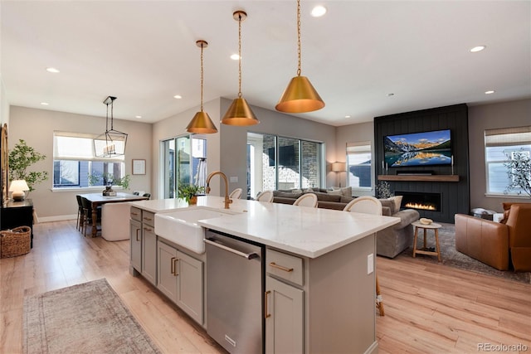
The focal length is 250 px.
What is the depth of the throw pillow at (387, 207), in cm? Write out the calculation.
Opposite edges: (388, 198), (388, 215)
Actual size ≈ 25.0 cm
Apparent size = 215 - 198 = 17 px
Distance from the camera = focal length × actual size / apparent size = 250 × 25.0 / 17 = 367.6 cm
